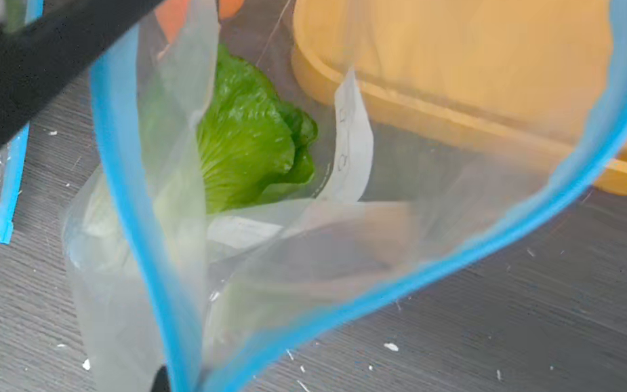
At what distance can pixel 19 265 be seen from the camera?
32.3 centimetres

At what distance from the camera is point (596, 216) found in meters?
0.456

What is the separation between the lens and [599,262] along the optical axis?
0.445 metres

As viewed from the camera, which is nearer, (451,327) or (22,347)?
(22,347)

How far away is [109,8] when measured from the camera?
0.241 ft

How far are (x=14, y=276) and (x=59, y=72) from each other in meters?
0.329

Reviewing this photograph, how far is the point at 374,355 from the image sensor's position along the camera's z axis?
1.250ft

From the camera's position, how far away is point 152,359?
322mm

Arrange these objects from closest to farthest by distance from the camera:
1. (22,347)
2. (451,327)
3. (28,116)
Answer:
(28,116), (22,347), (451,327)

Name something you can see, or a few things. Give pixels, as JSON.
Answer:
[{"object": "zipper bag", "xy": [402, 253]}]

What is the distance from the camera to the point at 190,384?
8.3 cm

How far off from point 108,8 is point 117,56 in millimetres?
14

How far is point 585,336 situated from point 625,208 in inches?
4.41

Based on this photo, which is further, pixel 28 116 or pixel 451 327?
pixel 451 327

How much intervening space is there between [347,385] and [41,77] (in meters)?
0.346

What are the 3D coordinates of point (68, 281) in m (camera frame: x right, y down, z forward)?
(-0.190, 0.063, 0.330)

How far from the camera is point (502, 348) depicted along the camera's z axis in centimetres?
40.8

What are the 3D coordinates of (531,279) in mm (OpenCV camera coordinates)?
(164, 57, 427)
